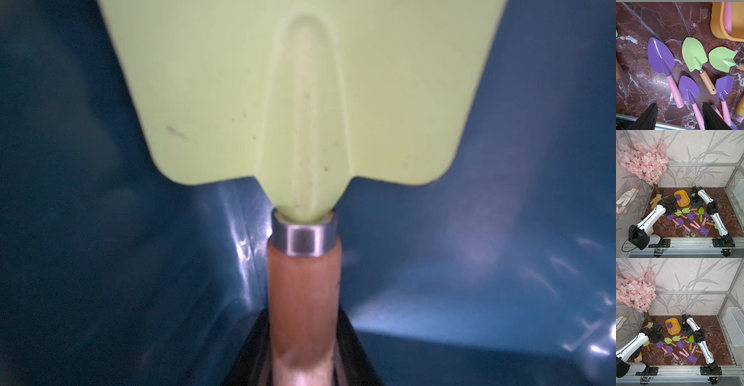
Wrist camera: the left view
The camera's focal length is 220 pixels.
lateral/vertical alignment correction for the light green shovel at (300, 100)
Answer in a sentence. In the wrist camera view, aligning the jaws with the light green shovel at (300, 100) takes a move of 0.1 centimetres left and 8.4 centimetres up.
